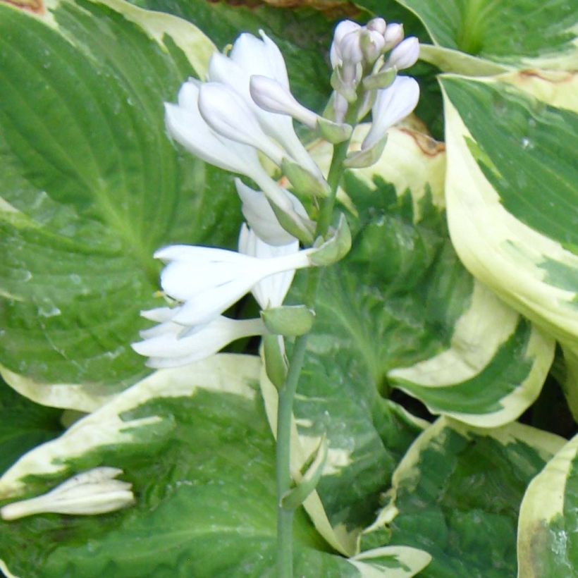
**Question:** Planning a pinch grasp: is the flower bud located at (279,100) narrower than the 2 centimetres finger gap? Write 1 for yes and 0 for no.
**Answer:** 1

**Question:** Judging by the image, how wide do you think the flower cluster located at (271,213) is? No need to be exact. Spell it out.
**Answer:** six centimetres

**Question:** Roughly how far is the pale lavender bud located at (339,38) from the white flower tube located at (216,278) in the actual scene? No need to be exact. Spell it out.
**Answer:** eight centimetres

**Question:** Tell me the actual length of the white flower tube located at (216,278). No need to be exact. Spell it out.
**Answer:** five centimetres

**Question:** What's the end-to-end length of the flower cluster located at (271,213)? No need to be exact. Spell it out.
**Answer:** twelve centimetres

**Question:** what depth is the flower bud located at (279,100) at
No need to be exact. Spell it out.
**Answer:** thirty-six centimetres

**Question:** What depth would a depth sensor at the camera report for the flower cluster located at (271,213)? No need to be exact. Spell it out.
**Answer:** thirty-nine centimetres

